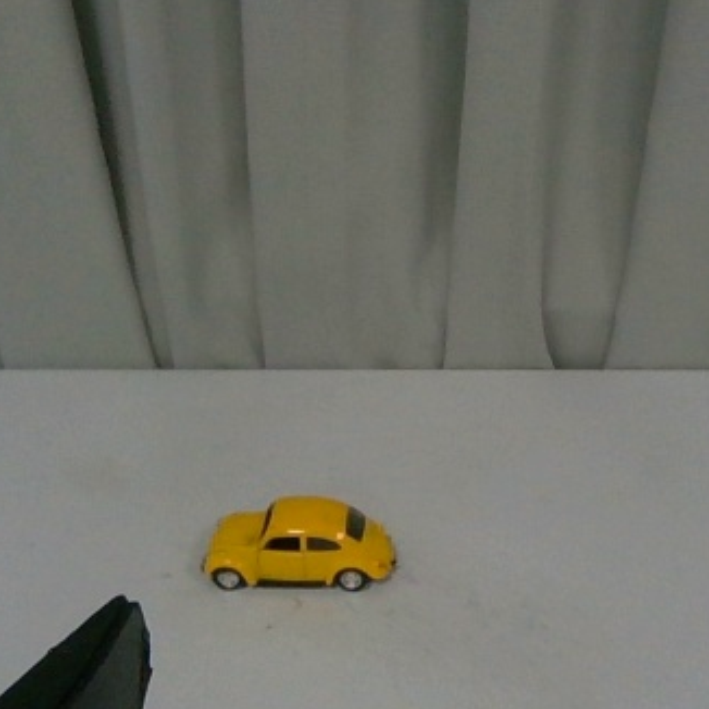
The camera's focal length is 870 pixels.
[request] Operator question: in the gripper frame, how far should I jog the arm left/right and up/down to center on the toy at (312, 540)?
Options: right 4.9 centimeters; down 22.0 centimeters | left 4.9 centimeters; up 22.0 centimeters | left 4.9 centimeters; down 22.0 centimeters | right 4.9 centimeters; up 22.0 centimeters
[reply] left 4.9 centimeters; down 22.0 centimeters
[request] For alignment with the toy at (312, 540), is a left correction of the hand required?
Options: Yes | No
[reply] Yes
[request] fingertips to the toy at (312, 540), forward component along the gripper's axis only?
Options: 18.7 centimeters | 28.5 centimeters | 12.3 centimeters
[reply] 28.5 centimeters
